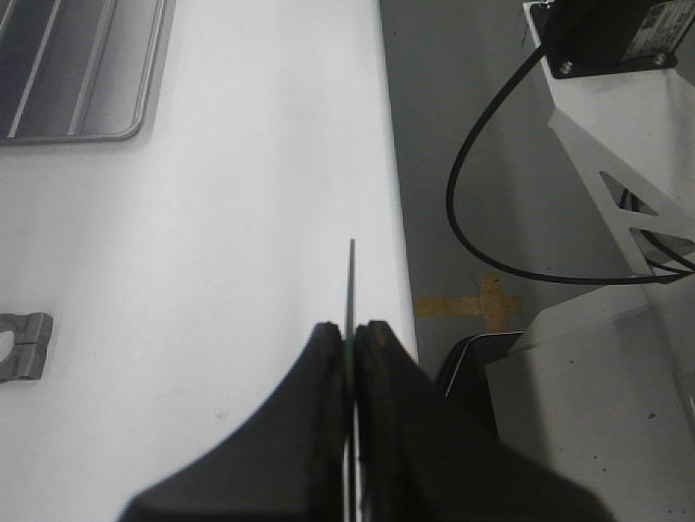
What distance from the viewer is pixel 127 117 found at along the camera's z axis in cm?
39.9

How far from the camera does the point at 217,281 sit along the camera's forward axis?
337 mm

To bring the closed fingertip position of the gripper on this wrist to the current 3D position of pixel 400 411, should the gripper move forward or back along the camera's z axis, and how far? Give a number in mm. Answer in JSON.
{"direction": "back", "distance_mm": 39}

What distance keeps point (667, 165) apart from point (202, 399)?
1.053 ft

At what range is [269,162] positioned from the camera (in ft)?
1.249

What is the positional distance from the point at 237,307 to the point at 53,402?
0.112 m

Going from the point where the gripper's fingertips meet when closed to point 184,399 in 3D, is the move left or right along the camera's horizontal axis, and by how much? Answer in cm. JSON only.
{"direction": "left", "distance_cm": 9.2}

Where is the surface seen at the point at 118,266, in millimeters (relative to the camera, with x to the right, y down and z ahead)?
(-146, 18, 343)

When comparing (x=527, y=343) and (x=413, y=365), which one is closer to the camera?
(x=413, y=365)

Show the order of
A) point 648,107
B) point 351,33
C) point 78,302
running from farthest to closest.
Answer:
point 351,33 > point 648,107 > point 78,302

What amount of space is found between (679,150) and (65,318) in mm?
401

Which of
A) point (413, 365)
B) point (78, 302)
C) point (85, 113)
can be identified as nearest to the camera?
point (413, 365)

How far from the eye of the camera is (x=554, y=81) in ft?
1.255

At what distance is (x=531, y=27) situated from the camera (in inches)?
15.52

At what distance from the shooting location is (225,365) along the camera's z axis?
31.2 centimetres

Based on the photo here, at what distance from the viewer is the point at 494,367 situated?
0.824 meters

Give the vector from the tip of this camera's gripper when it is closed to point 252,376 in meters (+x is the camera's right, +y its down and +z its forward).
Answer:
(-0.055, 0.046, 0.193)

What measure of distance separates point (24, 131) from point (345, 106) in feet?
0.770

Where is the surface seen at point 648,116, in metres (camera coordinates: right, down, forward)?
(0.202, -0.082, 0.363)

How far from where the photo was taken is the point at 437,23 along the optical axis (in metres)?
1.538

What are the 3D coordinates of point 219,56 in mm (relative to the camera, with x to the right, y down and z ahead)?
(-103, -146, 431)

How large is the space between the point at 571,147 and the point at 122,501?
0.359m

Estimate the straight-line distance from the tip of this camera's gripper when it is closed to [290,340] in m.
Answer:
0.207

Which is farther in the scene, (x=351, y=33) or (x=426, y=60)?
(x=426, y=60)

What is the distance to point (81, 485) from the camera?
0.283 metres

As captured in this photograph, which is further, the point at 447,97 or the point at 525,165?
the point at 447,97

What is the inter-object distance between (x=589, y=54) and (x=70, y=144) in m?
0.368
